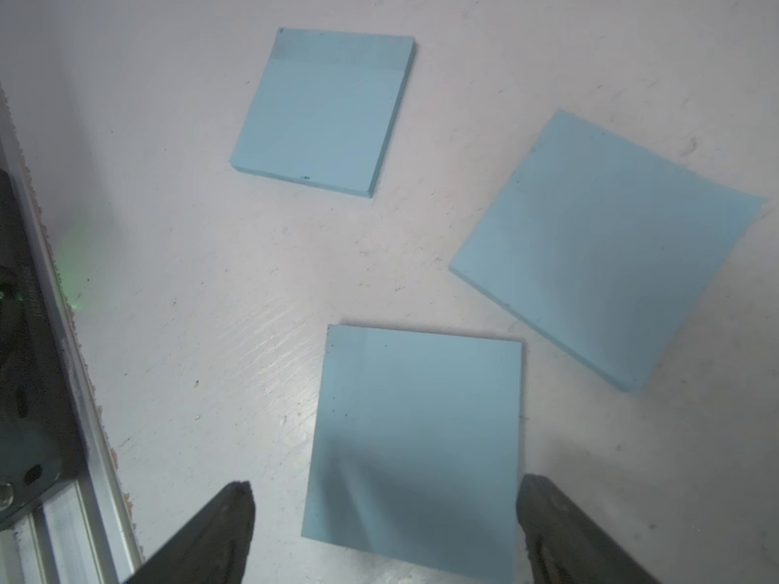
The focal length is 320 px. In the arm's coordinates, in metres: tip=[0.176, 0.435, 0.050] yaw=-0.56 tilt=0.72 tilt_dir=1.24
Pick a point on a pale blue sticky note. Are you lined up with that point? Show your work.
Pale blue sticky note: at (417, 444)
Going straight down, the gripper lands at: (381, 465)
Offset right in the picture ≈ 0.013 m
Offset up in the picture ≈ 0.007 m
Picture right, in the arm's axes = (cos(yaw), sin(yaw)) = (cos(-0.56), sin(-0.56)) = (0.847, -0.531)
Picture up, in the arm's axes = (-sin(yaw), cos(yaw)) = (0.531, 0.847)
Move = offset right * picture right + offset up * picture up = 0.013 * (0.847, -0.531) + 0.007 * (0.531, 0.847) = (0.015, -0.001) m
Target = tip + move = (0.176, 0.435) + (0.015, -0.001) = (0.191, 0.434) m
Length of the move = sqrt(0.015^2 + (-0.001)^2) = 0.015 m
Lined up (within 0.02 m)? 0.015 < 0.02, so yes
